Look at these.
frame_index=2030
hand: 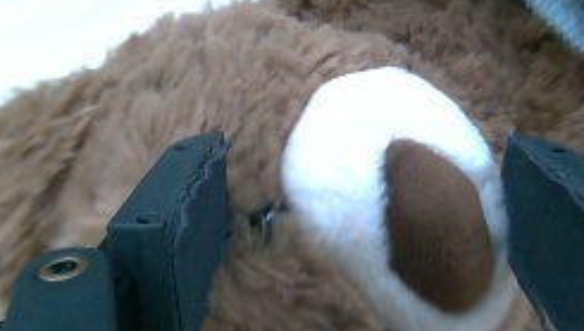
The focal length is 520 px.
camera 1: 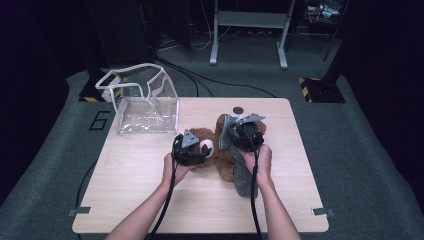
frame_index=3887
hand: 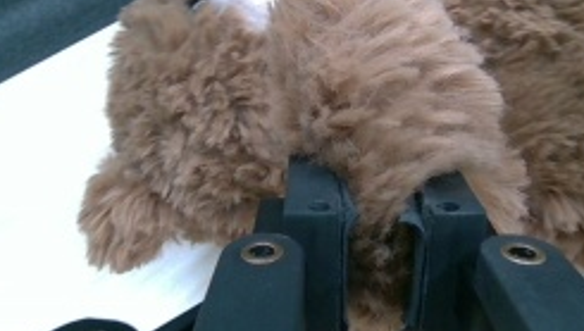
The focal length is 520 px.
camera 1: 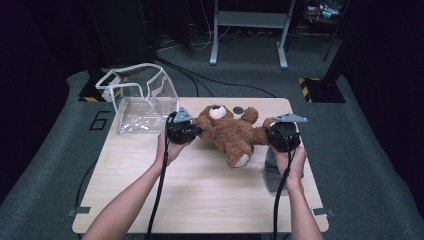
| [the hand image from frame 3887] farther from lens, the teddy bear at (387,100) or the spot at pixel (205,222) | the spot at pixel (205,222) |
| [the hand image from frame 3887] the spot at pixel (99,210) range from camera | 160mm |
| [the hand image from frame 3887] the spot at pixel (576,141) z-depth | 123mm |
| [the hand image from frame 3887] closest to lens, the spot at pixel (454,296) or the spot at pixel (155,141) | the spot at pixel (454,296) |
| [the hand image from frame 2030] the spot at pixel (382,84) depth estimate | 123mm |
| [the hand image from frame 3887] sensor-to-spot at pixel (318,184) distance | 91mm |
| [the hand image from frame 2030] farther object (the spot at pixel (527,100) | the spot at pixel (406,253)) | the spot at pixel (527,100) |
